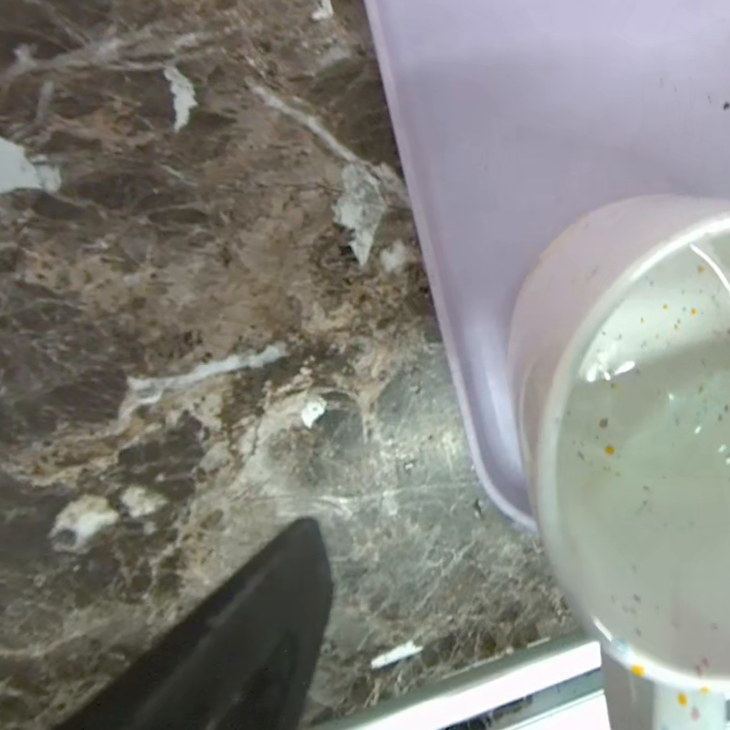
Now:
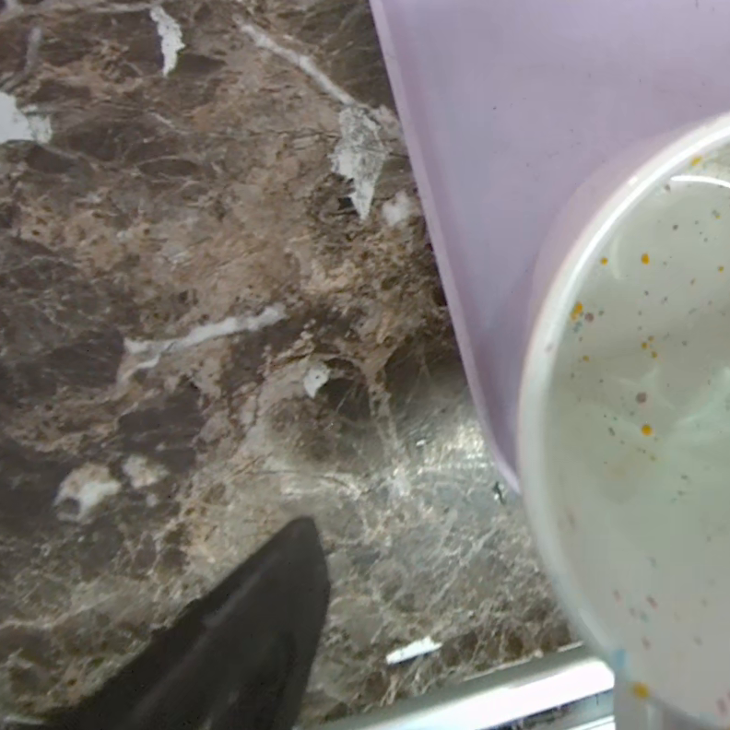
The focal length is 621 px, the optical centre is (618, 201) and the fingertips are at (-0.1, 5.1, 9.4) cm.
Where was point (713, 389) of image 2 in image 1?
[664, 409]
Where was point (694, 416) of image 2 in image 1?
[649, 433]
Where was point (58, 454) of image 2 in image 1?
[56, 488]
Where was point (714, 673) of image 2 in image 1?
[691, 647]
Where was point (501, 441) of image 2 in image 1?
[488, 464]
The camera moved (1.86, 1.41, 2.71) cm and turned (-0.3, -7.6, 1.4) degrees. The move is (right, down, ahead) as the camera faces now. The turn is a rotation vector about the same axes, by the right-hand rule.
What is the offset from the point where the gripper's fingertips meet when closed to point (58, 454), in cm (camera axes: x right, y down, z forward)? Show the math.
Match in image 1: (56, 488)
Lens distortion: small
Without the rotation = (56, 488) rotated by (0.3, 7.6, -1.4) degrees = (198, 467)
Disparity in x = 198 − 58 = 140 px
Pixels from centre = 198 − 618 = -420 px
Depth = (focal length × move right − pixels from centre × move ahead) ÷ disparity = (621 × 1.86 − (-420) × 2.71) ÷ 140 = (1155.06 − (-1138.2)) ÷ 140 = 2293.26 ÷ 140 = 16.4 cm
Right of the camera ≈ -14.8 cm
Down from the camera ≈ 6.3 cm
From the fingertips = (right, down, depth) − fingertips = (-14.8, 6.3, 16.4) − (-0.1, 5.1, 9.4) = (-14.7, 1.2, 7.0) cm
Between the fingers? no
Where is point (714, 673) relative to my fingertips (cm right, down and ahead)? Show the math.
Match in image 1: (691, 647)
Lens distortion: small
Without the rotation = (691, 647) rotated by (0.3, 7.6, -1.4) degrees = (787, 651)
Disparity in x = 787 − 714 = 73 px
Pixels from centre = 787 − 618 = 169 px
Depth = (focal length × move right − pixels from centre × move ahead) ÷ disparity = (621 × 1.86 − 169 × 2.71) ÷ 73 = (1155.06 − 457.99) ÷ 73 = 697.07 ÷ 73 = 9.5 cm
Right of the camera ≈ 1.5 cm
Down from the camera ≈ 6.7 cm
From the fingertips = (right, down, depth) − fingertips = (1.5, 6.7, 9.5) − (-0.1, 5.1, 9.4) = (1.6, 1.6, 0.1) cm
Between the fingers? maybe
